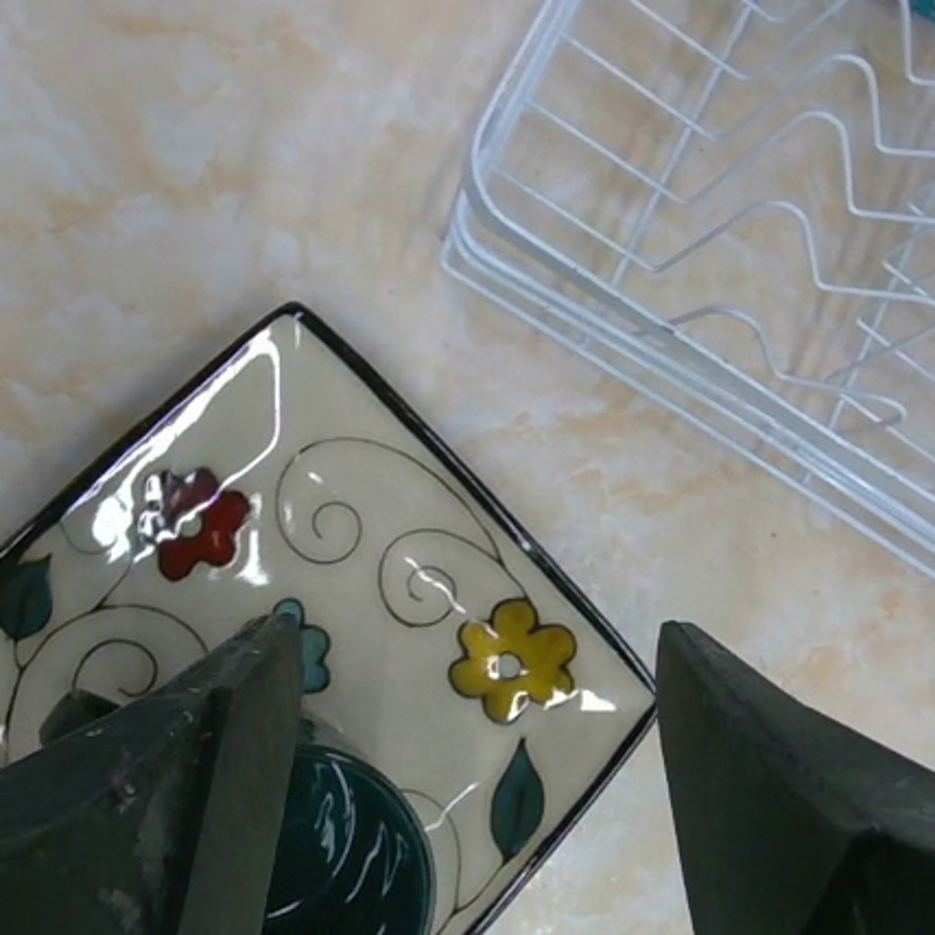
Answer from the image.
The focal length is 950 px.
To bring the square floral plate at column 280, row 501 to the horizontal middle of the image, push it to the right.
In this shot, the vertical image direction of the rack at column 922, row 245 with respect to the square floral plate at column 280, row 501 is up.
Looking at the rack at column 922, row 245, you'd find the gripper off to the left in this shot.
